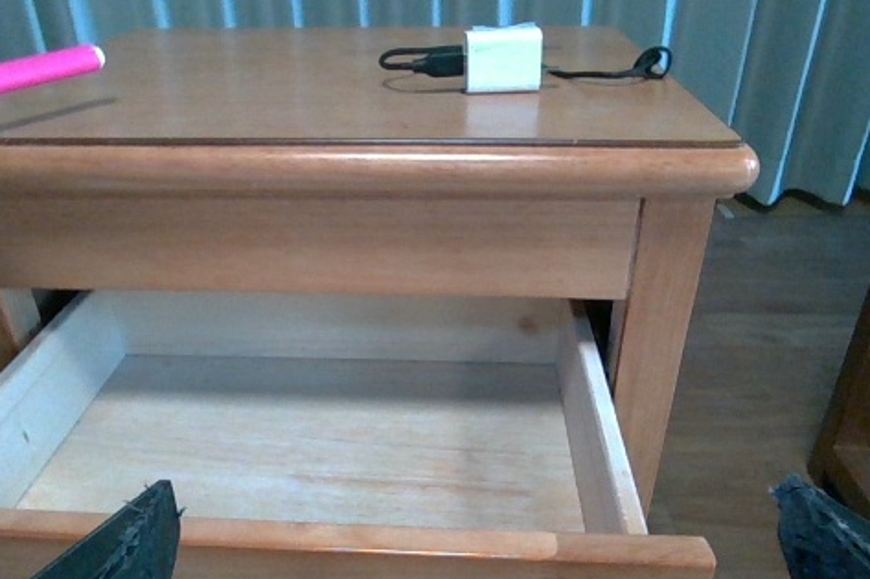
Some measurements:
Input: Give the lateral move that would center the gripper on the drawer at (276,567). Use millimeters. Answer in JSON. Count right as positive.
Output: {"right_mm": -54}
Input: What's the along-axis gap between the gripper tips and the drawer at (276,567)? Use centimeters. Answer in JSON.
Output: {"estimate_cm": 10.9}
